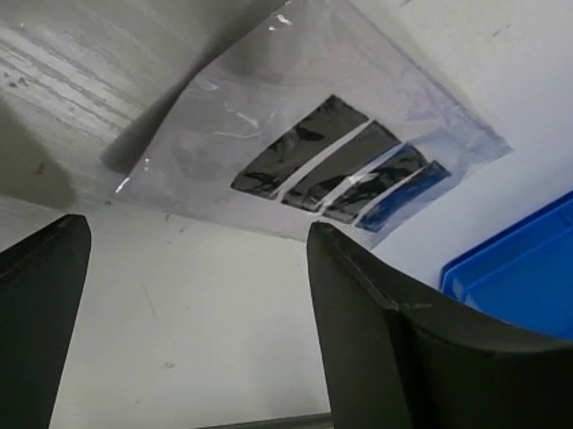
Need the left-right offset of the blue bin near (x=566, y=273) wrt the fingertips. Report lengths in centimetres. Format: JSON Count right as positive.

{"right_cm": 22.3}

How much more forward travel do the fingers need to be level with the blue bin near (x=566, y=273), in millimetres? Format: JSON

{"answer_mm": 79}

